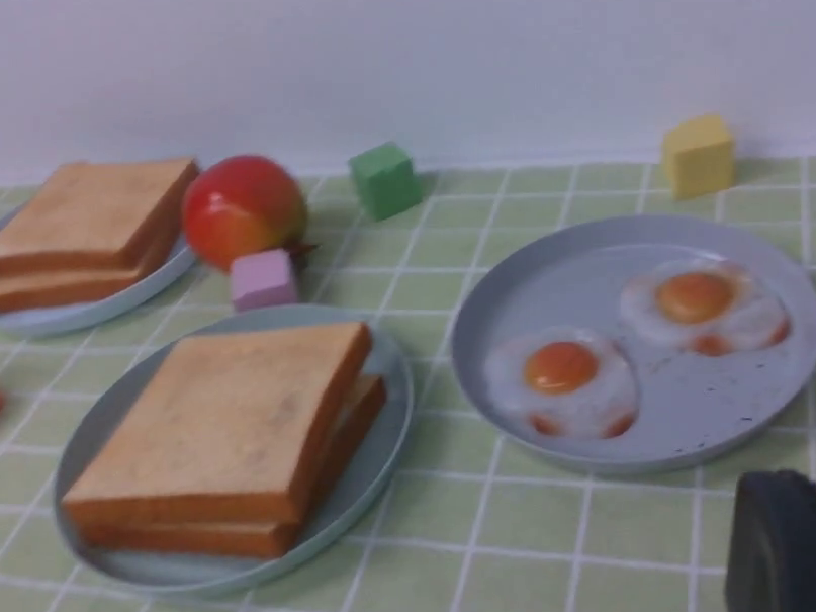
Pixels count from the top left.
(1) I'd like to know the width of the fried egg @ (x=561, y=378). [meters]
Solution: 0.076 m
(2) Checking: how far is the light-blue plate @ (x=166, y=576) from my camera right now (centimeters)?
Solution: 42.7 cm
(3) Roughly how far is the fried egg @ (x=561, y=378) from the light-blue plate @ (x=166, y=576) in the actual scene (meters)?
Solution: 0.211 m
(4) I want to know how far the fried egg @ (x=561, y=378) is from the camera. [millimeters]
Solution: 464 mm
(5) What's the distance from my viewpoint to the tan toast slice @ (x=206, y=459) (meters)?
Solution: 0.415 m
